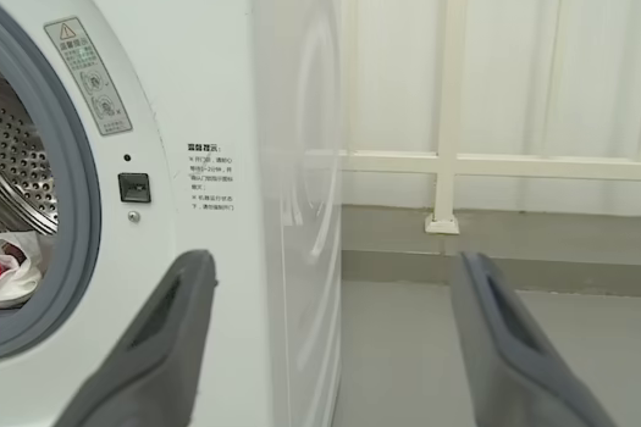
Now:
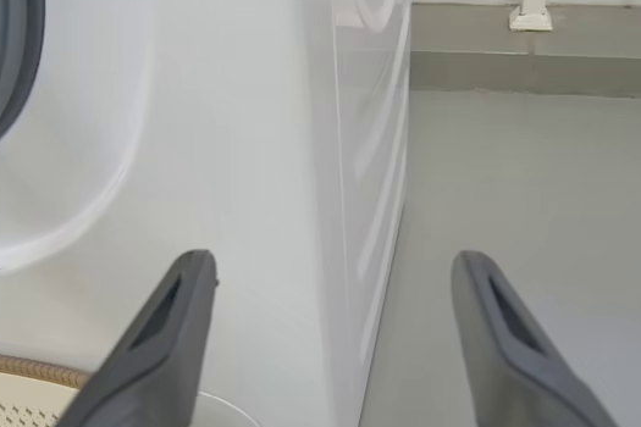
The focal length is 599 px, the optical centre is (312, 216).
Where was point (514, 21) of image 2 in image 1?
[429, 225]
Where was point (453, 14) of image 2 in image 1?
[378, 217]
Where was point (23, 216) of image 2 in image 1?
[46, 401]
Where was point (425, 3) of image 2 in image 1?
[354, 205]
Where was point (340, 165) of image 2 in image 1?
[287, 365]
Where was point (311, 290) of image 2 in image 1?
out of view
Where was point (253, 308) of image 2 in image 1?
out of view
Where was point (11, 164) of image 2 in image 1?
[46, 361]
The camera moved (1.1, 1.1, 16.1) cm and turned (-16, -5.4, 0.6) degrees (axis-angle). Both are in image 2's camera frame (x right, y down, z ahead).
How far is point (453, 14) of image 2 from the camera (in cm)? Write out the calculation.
Same point in image 1: (378, 217)
Lens distortion: small
Without the rotation = (378, 217) rotated by (16, 5.4, -0.6) degrees = (439, 43)
Parallax in y = 43 - 14 = 29 px
Pixels from centre = 43 - 216 = -173 px
Depth = (focal length * move down - pixels from centre * move ahead) / parallax = (599 * 1.1 - (-173) * 16.1) / 29 = (658.9 - (-2785.3)) / 29 = 3444.2 / 29 = 118.8 cm
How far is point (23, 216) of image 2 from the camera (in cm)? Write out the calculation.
Same point in image 1: (46, 401)
Lens distortion: small
Without the rotation = (46, 401) rotated by (16, 5.4, -0.6) degrees = (122, 227)
Parallax in x = 122 - 23 = 99 px
Pixels from centre = 122 - 312 = -190 px
Depth = (focal length * move right - pixels from centre * move ahead) / parallax = (599 * 1.1 - (-190) * 16.1) / 99 = (658.9 - (-3059)) / 99 = 3717.9 / 99 = 37.6 cm
